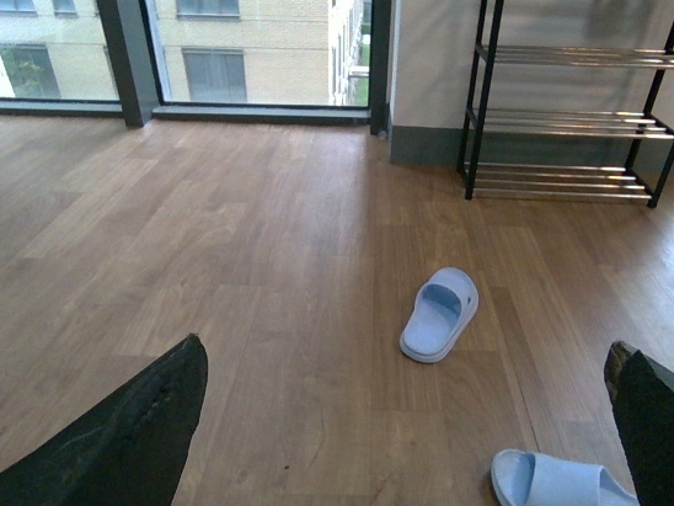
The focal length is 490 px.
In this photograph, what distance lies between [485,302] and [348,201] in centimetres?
49.3

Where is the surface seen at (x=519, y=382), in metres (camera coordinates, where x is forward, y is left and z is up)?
(0.742, -0.281, -0.198)

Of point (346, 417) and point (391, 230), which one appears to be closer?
point (346, 417)

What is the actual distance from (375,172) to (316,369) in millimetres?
788

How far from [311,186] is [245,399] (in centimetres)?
74.8

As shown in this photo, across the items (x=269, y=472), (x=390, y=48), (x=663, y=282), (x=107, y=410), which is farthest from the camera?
(x=390, y=48)

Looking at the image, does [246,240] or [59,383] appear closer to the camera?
[59,383]

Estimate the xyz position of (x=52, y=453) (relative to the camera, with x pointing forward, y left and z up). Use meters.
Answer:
(0.069, 0.039, -0.028)

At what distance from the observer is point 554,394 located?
721 mm

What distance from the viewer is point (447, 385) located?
73.7 cm

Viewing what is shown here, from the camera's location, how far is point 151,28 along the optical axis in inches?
71.30

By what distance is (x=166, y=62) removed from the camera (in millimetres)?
1888

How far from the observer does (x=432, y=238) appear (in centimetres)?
110.4

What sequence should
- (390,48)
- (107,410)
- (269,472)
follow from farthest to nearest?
1. (390,48)
2. (269,472)
3. (107,410)

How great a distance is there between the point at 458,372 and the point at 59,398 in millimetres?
592

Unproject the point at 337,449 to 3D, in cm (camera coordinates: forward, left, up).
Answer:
(65.0, -0.1, -26.0)

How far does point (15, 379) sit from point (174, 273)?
1.062 feet

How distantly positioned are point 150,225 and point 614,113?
125.2cm

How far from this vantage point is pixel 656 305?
0.890 m

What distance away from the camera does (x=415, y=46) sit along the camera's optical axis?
126.8cm

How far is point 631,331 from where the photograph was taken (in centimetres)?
83.2

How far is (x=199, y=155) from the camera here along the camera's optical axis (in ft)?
5.130

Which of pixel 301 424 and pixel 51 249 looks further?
pixel 51 249
